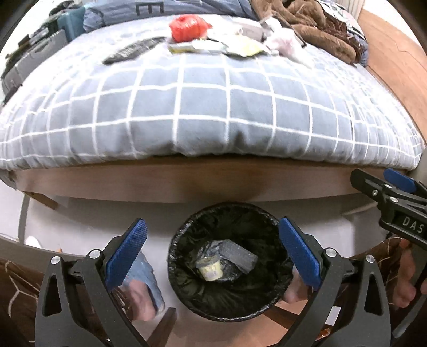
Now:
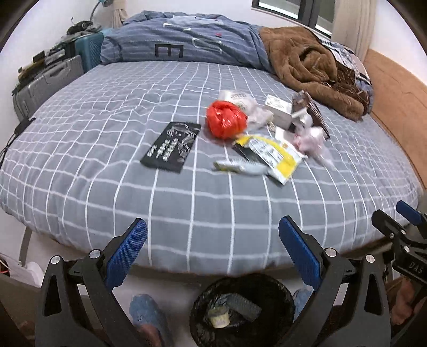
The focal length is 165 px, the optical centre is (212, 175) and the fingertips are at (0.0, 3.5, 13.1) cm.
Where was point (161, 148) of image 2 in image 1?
[124, 52]
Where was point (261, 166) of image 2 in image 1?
[219, 45]
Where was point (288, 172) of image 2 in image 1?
[250, 51]
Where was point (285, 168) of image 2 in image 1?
[248, 49]
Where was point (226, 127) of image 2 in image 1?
[185, 28]
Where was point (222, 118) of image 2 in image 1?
[182, 23]
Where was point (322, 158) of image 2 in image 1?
[297, 57]
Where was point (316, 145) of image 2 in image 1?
[287, 43]
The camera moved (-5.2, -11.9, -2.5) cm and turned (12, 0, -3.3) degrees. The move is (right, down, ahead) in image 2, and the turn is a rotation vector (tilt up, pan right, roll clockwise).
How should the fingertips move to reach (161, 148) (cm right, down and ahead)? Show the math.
In image 1: (124, 52)
Lens distortion: too large to triangulate
Estimated depth ≈ 23.8 cm
Right of the camera ≈ -7.6 cm
Down from the camera ≈ -4.1 cm
From the fingertips = (right, down, depth) - fingertips = (-7.6, -4.1, 23.8) - (0.0, 3.5, 13.1) = (-7.6, -7.6, 10.7) cm
Would closing now pinch that exact spot? no
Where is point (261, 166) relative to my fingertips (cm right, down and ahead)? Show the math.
In image 1: (219, 45)
Lens distortion: too large to triangulate
Estimated depth ≈ 22.2 cm
Right of the camera ≈ 6.9 cm
Down from the camera ≈ -1.2 cm
From the fingertips = (right, down, depth) - fingertips = (6.9, -1.2, 22.2) - (0.0, 3.5, 13.1) = (6.9, -4.7, 9.1) cm
Would closing now pinch that exact spot? no
